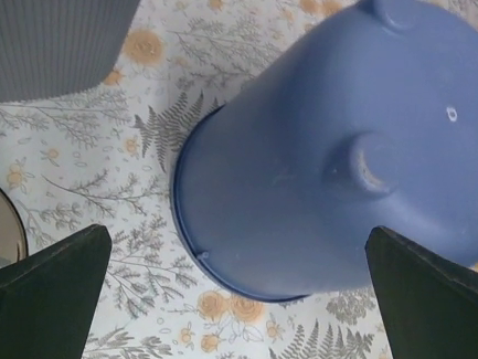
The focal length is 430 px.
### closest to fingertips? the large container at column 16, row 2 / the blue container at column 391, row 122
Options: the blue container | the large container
the blue container

